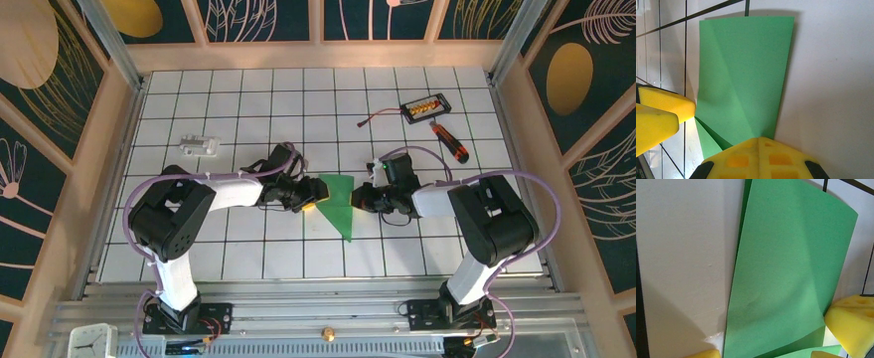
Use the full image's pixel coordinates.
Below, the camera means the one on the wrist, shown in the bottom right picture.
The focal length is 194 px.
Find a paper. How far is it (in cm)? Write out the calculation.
Position in the image: (786, 268)
Edge pixels: (777, 355), (806, 182)
Apparent size = √((806 - 777)² + (355 - 182)²) = 175 px
Real size ≈ 10.4 cm
Depth = focal length · real size / apparent size = 194 · 10.4 / 175 = 11.5 cm
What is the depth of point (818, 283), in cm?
13.6
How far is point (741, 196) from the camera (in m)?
0.078
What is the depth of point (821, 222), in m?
0.118
